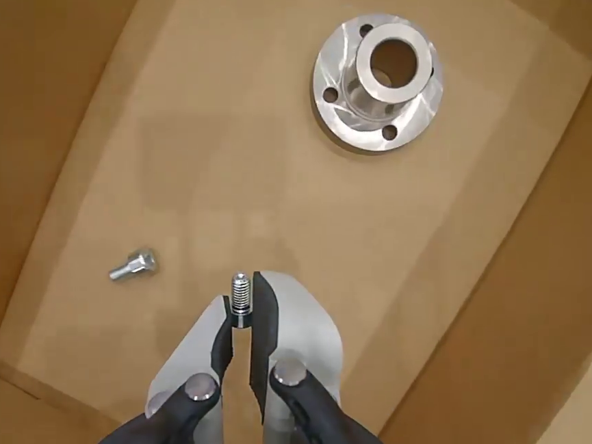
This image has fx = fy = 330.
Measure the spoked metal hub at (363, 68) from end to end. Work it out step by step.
Real size ≈ 5.5 cm
Edges: (330, 35), (423, 128)
Apparent size = √((423 − 330)² + (128 − 35)²) = 132 px
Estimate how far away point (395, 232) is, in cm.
14.6
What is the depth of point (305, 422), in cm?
7.6
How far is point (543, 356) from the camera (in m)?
0.105
